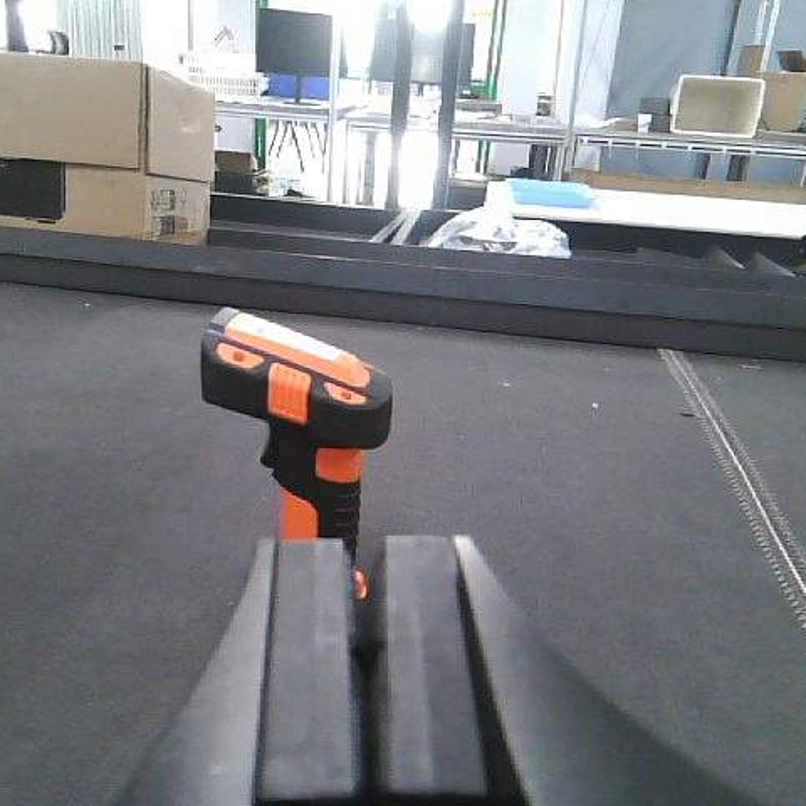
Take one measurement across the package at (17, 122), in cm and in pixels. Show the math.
True span ≈ 22.0 cm
Edge pixels: (8, 224), (24, 53)
Apparent span = √((24 - 8)² + (224 - 53)²) = 172 px
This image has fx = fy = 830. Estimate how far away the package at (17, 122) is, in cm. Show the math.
Distance from the camera = focal length × true span / apparent span = 830 × 22.0 / 172 = 106.2 cm
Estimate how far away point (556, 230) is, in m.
1.763
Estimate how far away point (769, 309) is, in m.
0.975
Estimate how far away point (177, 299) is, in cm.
110.5
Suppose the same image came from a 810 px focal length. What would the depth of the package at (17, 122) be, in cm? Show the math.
Distance from the camera = focal length × true span / apparent span = 810 × 22.0 / 172 = 103.6 cm
